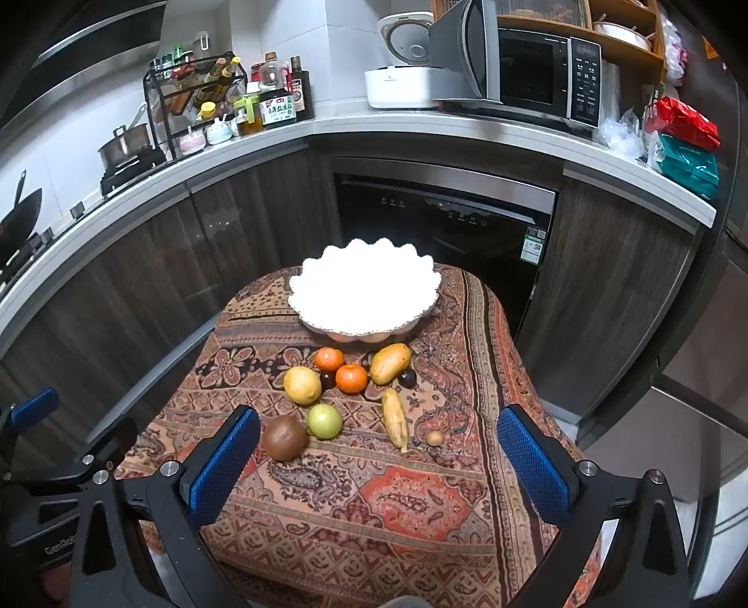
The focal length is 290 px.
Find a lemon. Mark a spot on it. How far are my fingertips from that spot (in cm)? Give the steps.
Where the fingertips would meet: pixel (380, 402), depth ≈ 12.9 cm
Lemon: pixel (303, 385), depth ≈ 39.5 cm
Ahead = object depth - fingertip depth = 39.5 - 12.9 = 26.6 cm
Right of the fingertips ≈ -10.7 cm
Down from the fingertips ≈ 5.3 cm
Total distance = sqrt(ahead^2 + right^2 + down^2) = sqrt(26.6^2 + (-10.7)^2 + 5.3^2) = 29.2 cm
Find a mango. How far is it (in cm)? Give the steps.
Pixel: (391, 363)
Opposite edges: (371, 379), (407, 346)
Size in pixels = sqrt((407 - 371)^2 + (379 - 346)^2) = 49 px
Real size ≈ 7.6 cm
Depth = focal length * real size / size in pixels = 290 * 7.6 / 49 = 45.0 cm
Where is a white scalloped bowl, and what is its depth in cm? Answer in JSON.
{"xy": [365, 293], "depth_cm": 59.5}
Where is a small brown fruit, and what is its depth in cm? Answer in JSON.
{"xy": [435, 438], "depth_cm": 34.9}
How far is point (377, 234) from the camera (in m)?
0.808
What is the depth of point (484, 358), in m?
0.458
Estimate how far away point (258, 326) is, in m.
0.551
